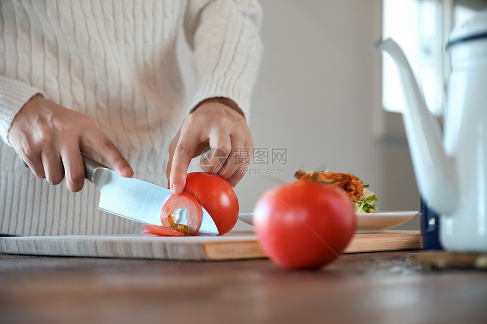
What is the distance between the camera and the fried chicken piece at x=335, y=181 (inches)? 38.5 inches from the camera.
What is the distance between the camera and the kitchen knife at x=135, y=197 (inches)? 34.5 inches from the camera.
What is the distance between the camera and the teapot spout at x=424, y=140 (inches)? 24.4 inches from the camera.
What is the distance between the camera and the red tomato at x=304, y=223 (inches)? 24.2 inches from the camera.
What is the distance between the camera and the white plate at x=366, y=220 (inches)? 34.2 inches from the camera.
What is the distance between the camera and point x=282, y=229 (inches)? 24.3 inches from the camera.
